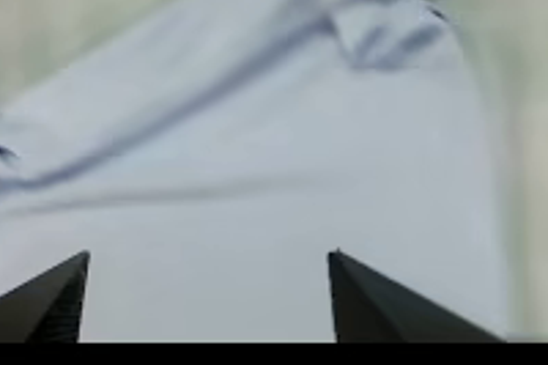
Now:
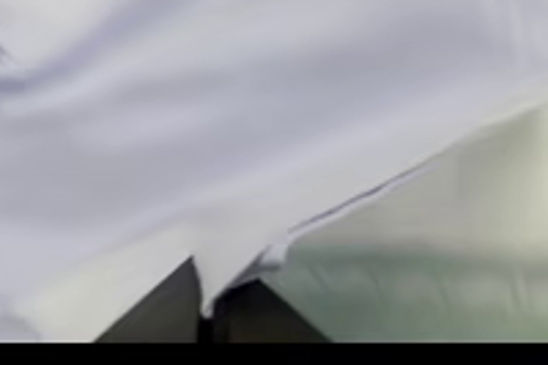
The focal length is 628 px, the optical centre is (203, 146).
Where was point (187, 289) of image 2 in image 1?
on the gripper
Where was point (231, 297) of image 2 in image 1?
on the gripper
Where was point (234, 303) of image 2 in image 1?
on the gripper
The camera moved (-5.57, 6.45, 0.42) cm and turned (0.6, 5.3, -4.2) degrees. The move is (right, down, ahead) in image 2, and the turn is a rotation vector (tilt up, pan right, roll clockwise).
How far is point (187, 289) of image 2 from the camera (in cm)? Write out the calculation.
Match in image 1: it moves with the camera, so can't triangulate
Depth ≈ 16.3 cm
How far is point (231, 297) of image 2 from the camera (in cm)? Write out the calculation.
Match in image 1: it moves with the camera, so can't triangulate
Depth ≈ 15.9 cm
